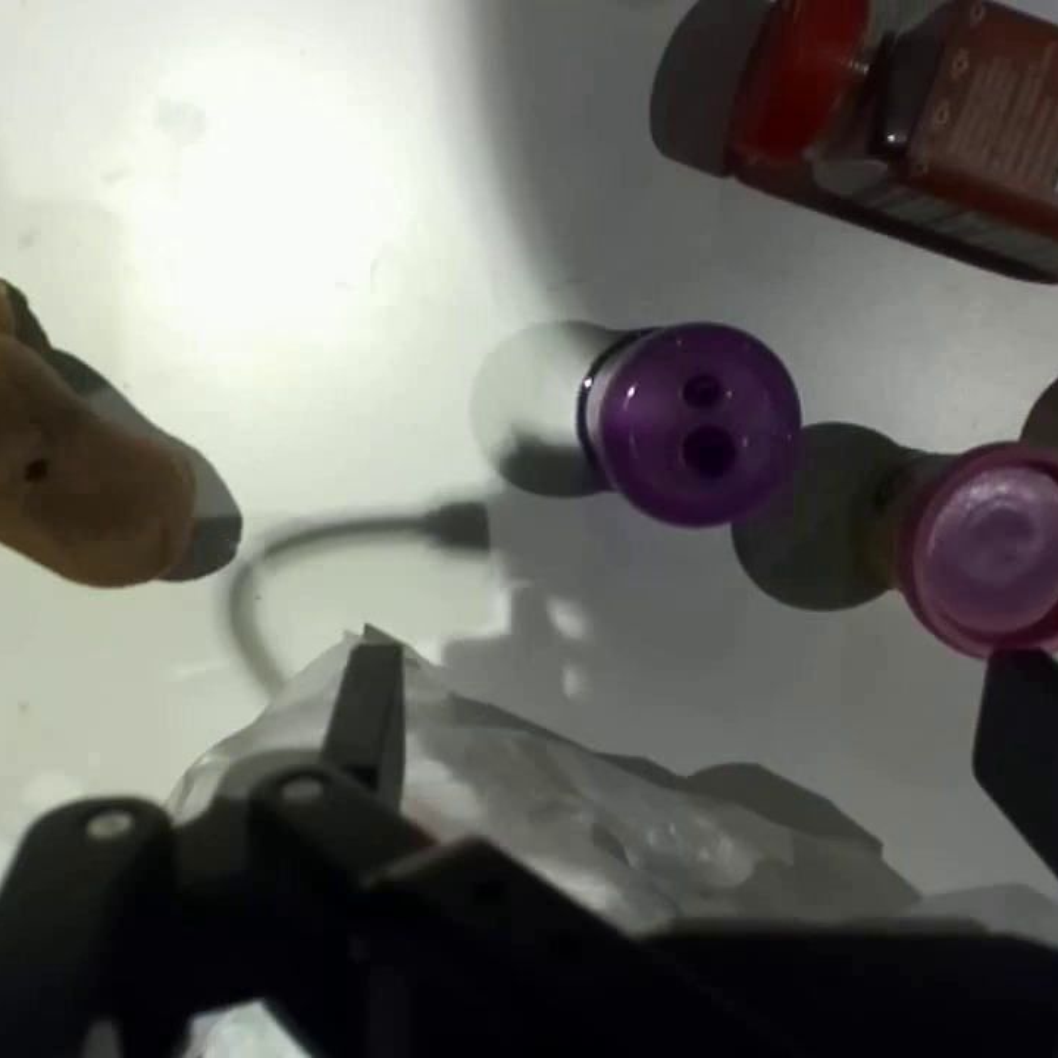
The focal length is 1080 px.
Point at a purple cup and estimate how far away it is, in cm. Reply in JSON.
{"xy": [701, 419], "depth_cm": 23.7}
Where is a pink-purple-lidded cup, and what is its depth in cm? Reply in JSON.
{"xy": [1002, 548], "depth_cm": 25.6}
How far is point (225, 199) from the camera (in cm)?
28.2
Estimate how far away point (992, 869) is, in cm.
32.1
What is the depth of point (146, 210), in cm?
28.2
